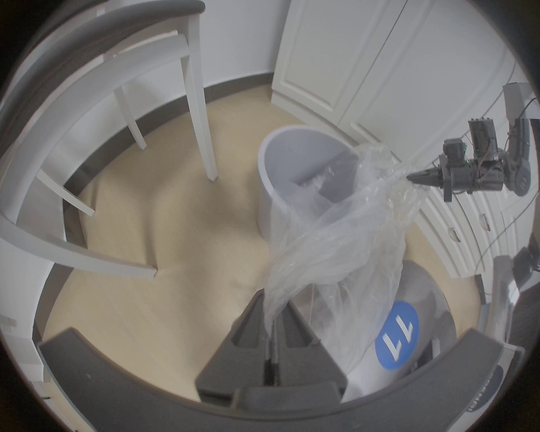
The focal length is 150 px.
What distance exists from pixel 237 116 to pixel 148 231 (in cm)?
61.8

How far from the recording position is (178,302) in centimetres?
30.1

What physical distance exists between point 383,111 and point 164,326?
982mm

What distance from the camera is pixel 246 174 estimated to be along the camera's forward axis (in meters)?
0.480

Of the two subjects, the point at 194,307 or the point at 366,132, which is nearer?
the point at 194,307

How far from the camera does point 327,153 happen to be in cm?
30.1

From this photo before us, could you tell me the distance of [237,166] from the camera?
48.6 centimetres

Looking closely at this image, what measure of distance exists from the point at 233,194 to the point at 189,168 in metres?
0.194

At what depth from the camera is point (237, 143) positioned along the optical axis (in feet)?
1.743

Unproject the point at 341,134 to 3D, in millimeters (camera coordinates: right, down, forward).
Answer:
(331, -380, 583)

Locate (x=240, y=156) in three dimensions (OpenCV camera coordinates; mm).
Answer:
(-109, -221, 508)

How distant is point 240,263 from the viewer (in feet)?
1.211

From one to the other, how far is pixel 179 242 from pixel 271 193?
1.057ft

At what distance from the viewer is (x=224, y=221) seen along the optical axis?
1.330ft

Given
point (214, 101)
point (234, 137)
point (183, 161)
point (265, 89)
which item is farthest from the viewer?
point (265, 89)

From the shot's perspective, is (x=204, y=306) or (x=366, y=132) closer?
(x=204, y=306)

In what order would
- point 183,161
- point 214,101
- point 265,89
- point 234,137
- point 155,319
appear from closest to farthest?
point 155,319
point 183,161
point 234,137
point 214,101
point 265,89

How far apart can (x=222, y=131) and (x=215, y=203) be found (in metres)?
0.345

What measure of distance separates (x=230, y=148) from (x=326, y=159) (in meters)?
0.369

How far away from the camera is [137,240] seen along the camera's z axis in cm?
33.4

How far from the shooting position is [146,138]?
471 millimetres

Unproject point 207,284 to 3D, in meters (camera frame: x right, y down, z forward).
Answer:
(-0.159, 0.173, 0.334)

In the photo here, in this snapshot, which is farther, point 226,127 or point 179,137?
point 226,127
